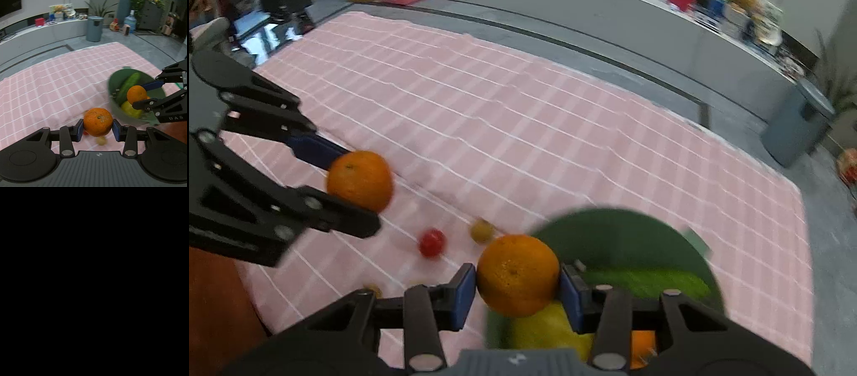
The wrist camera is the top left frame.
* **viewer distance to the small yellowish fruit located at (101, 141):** 0.250m
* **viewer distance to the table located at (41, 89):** 0.366m
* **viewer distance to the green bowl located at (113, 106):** 0.272m
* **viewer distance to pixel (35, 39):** 1.258m
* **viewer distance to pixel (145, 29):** 2.543m
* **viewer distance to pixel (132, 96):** 0.194m
